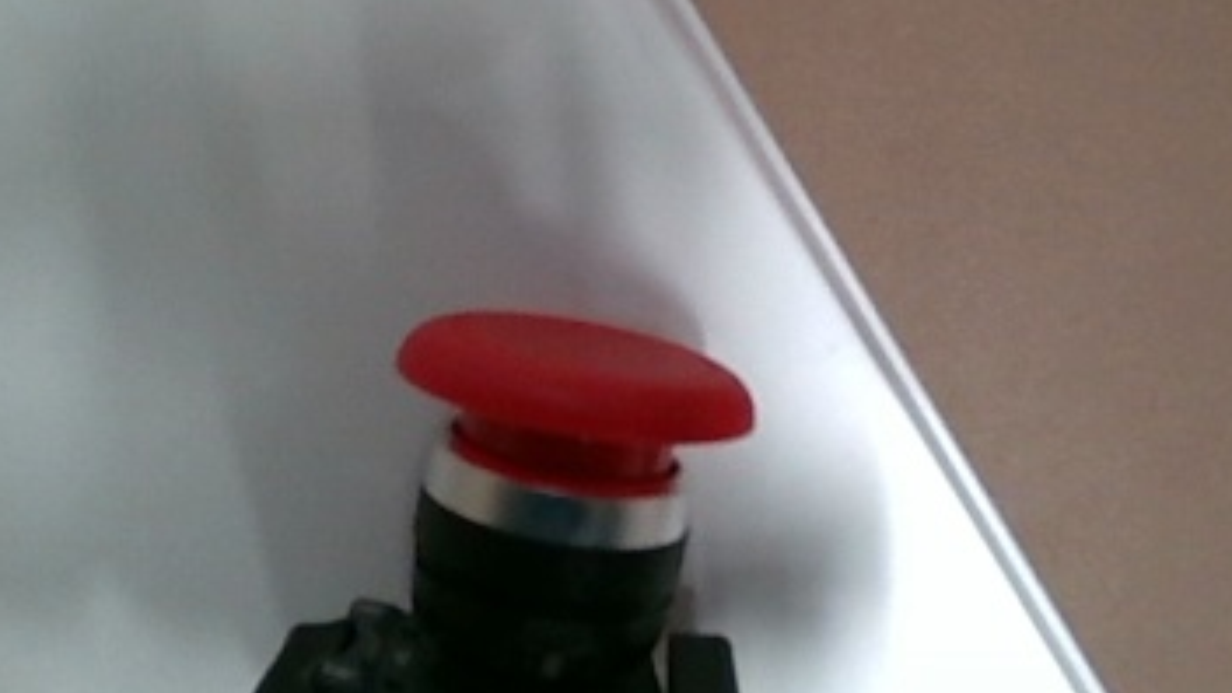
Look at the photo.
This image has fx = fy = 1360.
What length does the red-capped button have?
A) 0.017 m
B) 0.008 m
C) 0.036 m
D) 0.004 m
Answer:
C
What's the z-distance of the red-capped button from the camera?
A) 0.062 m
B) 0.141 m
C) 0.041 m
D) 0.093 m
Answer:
B
